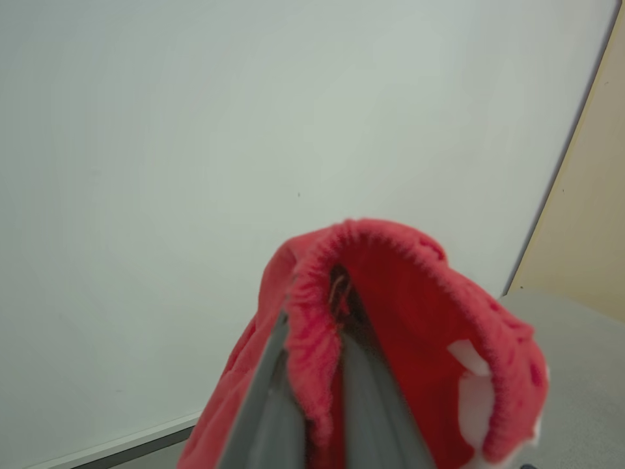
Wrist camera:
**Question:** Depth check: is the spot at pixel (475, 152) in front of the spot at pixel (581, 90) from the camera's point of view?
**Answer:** yes

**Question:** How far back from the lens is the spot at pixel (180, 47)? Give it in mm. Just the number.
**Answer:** 471

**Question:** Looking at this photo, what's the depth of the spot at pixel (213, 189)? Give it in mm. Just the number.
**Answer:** 572

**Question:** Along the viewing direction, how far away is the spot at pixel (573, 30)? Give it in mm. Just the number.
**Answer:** 1050

